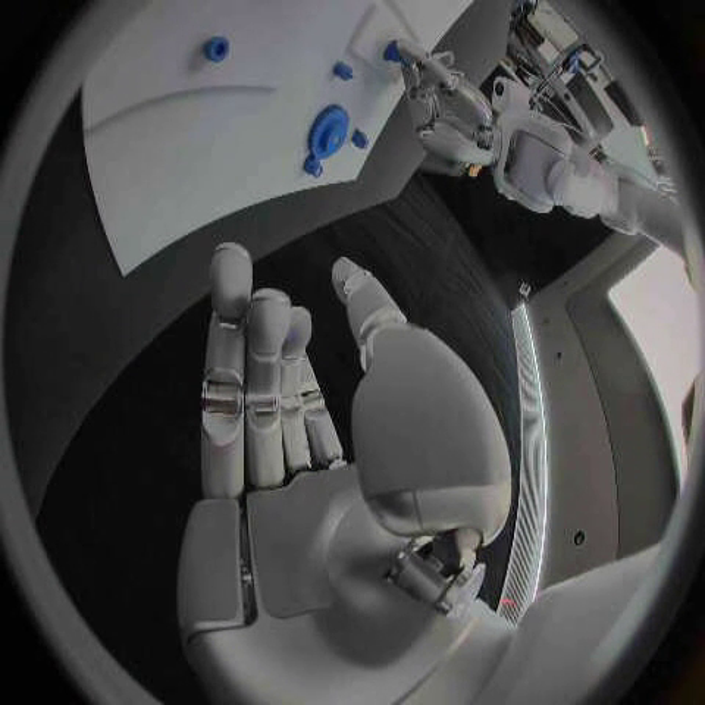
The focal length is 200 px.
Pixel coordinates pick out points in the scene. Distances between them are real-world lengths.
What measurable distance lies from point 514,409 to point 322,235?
2.00 m

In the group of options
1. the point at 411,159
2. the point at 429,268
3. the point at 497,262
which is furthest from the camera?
the point at 497,262

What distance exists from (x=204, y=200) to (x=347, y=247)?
1045mm

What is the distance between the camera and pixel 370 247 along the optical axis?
118.9 cm

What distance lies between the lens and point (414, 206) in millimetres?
1653

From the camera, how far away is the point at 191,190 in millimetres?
117

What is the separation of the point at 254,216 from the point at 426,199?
2.28 m

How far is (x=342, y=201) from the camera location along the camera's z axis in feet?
1.29

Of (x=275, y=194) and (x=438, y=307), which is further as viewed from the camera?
(x=438, y=307)

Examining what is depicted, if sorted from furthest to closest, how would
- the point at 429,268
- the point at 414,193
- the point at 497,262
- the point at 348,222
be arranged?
the point at 497,262, the point at 414,193, the point at 429,268, the point at 348,222

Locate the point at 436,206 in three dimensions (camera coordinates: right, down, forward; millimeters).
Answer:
(1049, -1355, 1930)

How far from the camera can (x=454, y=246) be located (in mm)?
1786

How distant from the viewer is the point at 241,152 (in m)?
0.13

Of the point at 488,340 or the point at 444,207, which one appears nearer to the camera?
the point at 488,340

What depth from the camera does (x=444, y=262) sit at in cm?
155.9

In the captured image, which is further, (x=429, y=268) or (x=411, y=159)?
(x=429, y=268)

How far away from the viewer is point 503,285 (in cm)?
224.6

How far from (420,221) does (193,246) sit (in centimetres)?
189.0

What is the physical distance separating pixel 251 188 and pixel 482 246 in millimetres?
2988

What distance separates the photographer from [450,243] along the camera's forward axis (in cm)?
175.4

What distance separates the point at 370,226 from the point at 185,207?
130.7cm

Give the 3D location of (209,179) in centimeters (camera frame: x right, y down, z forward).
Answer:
(-12.2, -12.2, 12.5)

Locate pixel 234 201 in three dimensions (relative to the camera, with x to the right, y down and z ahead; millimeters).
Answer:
(-120, -128, 169)
